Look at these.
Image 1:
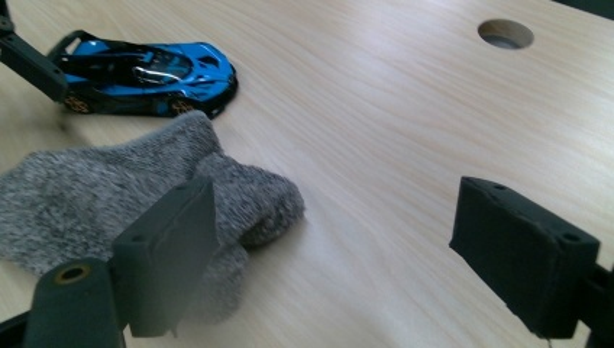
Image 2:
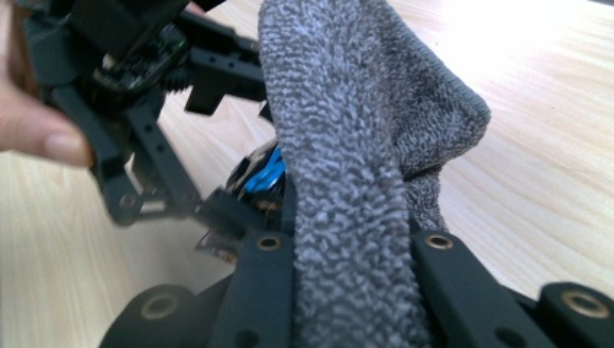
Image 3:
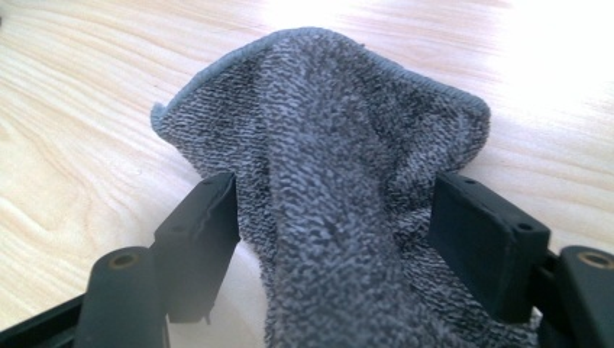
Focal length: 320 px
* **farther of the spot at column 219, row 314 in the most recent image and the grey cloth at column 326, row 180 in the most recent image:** The spot at column 219, row 314 in the most recent image
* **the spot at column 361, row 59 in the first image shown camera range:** 28.3 centimeters
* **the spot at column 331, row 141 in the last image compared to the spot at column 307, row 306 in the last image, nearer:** The spot at column 307, row 306 in the last image
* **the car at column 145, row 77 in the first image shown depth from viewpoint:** 24.2 centimeters
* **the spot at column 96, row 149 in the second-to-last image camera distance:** 11.7 centimeters
